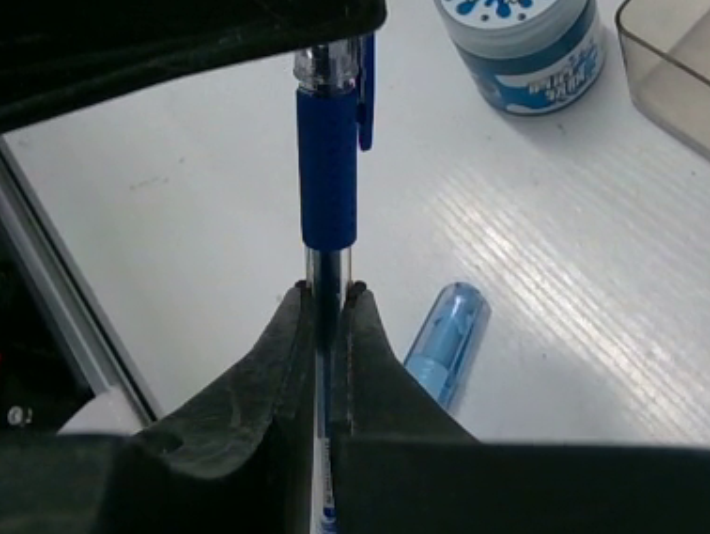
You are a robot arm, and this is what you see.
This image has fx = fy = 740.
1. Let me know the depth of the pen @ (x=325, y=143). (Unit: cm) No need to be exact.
12
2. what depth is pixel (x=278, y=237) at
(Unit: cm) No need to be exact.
38
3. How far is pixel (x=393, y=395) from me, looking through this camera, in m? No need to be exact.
0.09
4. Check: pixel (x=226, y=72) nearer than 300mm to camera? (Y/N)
N
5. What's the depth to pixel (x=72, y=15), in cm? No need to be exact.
9
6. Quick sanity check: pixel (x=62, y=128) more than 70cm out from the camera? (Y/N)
N
